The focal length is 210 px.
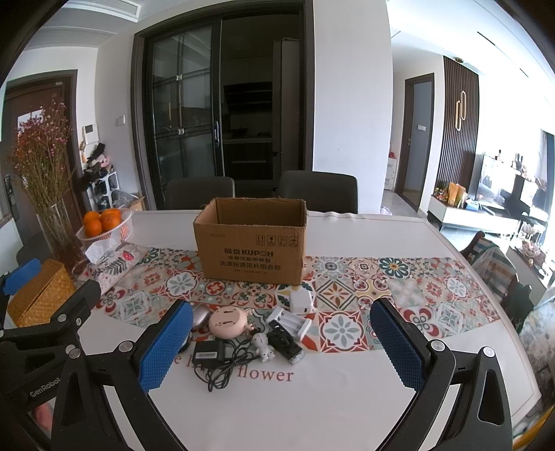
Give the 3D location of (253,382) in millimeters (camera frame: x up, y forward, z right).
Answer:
(-226, 281, -43)

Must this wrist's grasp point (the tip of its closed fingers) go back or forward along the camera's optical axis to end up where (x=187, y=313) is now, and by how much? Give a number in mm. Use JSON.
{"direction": "back", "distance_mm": 28}

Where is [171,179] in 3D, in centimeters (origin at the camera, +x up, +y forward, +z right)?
(55.9, 176.5, -101.9)

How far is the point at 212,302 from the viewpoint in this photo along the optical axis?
16.89 inches

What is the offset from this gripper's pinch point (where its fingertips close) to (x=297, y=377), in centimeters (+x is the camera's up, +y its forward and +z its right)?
(-18.5, 16.0, 2.5)

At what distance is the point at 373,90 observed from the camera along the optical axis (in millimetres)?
1171

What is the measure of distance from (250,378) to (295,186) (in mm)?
835

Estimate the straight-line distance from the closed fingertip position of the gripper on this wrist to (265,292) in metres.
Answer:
0.34

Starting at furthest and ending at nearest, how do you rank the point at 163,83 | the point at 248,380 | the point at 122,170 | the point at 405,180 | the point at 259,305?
the point at 405,180 → the point at 122,170 → the point at 163,83 → the point at 259,305 → the point at 248,380

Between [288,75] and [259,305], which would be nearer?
[259,305]

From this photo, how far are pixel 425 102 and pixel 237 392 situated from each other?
394.0 centimetres

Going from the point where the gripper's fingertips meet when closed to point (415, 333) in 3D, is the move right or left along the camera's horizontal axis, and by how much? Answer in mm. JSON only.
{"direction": "right", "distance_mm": 57}

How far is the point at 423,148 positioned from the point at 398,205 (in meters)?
1.19

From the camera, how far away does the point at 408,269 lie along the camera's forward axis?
513 mm

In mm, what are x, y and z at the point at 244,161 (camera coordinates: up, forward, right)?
(1220, 3187, -572)

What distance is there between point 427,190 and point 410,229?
234.9 cm

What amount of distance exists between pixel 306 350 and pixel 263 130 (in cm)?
317.1

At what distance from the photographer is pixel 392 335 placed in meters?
0.08

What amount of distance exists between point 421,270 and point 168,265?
2.330 feet

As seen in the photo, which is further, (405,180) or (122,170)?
(405,180)

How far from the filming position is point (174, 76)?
125.6 centimetres

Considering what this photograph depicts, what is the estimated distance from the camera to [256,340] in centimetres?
32.6

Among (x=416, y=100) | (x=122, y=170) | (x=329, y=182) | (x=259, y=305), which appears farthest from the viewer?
(x=416, y=100)

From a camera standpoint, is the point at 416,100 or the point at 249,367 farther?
the point at 416,100

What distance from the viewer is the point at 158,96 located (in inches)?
52.75

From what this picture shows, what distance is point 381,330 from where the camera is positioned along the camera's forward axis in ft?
0.30

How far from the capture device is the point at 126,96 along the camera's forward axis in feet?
3.99
